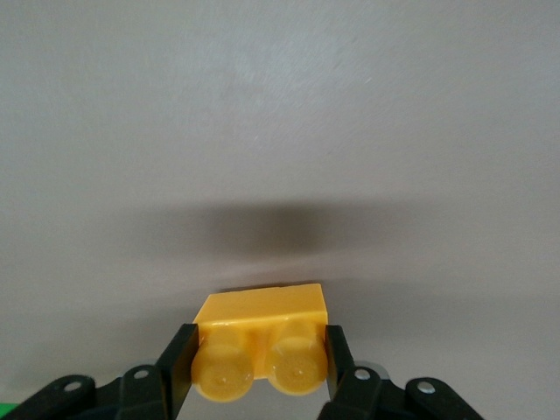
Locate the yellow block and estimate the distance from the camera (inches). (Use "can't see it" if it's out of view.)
(262, 310), 6.4 inches

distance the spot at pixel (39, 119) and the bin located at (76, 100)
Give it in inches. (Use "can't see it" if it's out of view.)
can't see it

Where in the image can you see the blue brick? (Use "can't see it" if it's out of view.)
can't see it

